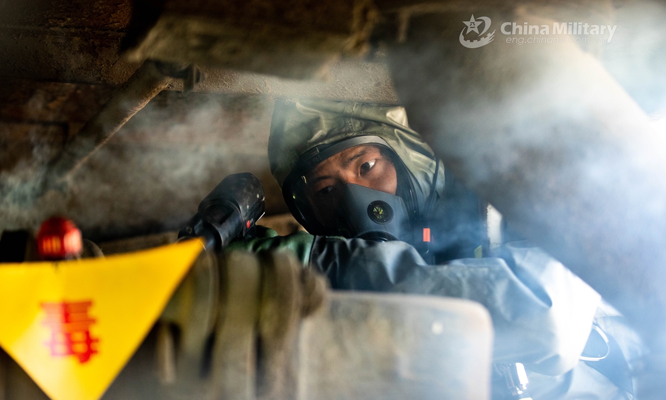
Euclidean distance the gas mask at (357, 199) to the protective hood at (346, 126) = 11.7 cm
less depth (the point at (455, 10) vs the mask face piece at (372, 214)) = the point at (455, 10)
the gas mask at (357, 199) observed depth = 68.2 cm
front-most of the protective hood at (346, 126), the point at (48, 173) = the point at (48, 173)
